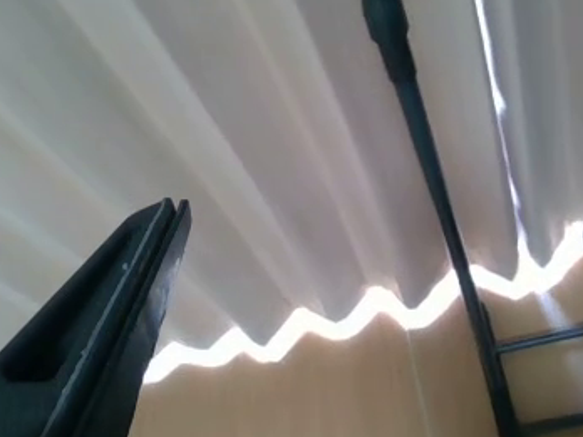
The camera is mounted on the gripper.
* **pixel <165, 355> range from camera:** 1307 mm
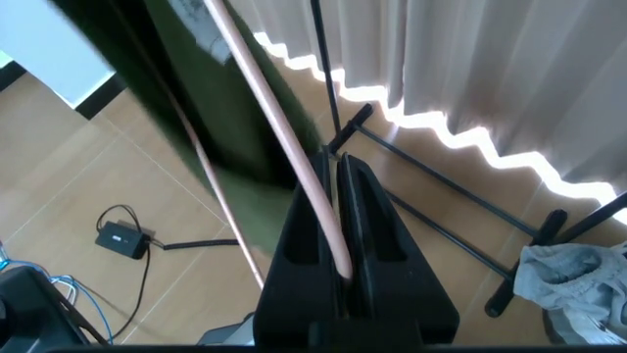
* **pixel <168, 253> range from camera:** 1192 mm
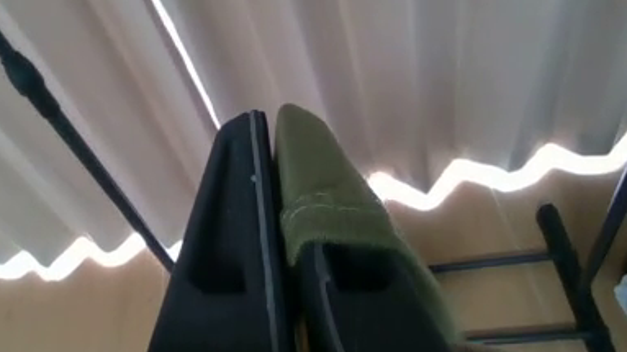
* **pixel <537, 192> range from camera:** 1210 mm
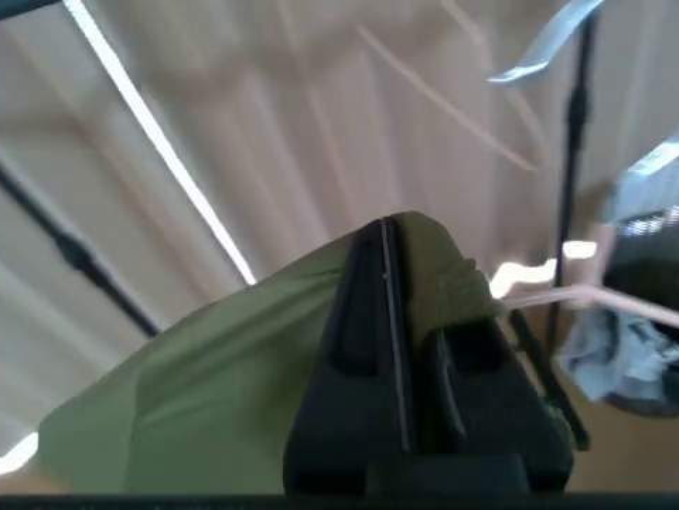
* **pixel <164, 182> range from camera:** 841 mm
